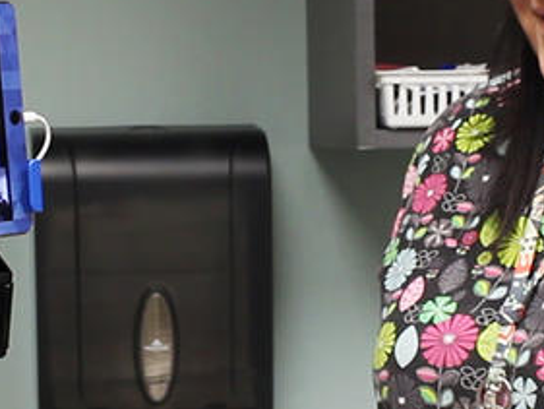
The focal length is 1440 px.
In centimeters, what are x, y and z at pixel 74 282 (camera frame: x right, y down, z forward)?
(-26, 10, 193)

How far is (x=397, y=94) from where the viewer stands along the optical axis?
1.79 metres

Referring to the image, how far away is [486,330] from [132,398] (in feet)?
3.00

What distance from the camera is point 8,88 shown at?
1.19 metres

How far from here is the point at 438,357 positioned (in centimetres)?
114

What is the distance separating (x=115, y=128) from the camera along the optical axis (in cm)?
196

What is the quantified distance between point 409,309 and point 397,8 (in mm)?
913

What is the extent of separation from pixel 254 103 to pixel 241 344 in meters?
0.34

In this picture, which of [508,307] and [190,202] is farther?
[190,202]

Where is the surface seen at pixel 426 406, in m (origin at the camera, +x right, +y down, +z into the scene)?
(0.12, 0.16, 1.14)

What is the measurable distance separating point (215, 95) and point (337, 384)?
456 mm

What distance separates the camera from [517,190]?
46.3 inches

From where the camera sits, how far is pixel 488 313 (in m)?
1.13

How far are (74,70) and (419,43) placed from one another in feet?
1.58

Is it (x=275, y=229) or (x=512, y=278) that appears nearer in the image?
(x=512, y=278)

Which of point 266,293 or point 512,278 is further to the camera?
point 266,293

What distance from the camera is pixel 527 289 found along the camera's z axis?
1.11 m

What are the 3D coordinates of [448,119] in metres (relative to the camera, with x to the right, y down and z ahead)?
(0.16, -0.08, 1.30)

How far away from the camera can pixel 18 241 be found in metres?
1.97

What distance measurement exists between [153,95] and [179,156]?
0.41 feet

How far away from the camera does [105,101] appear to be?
2.00 meters
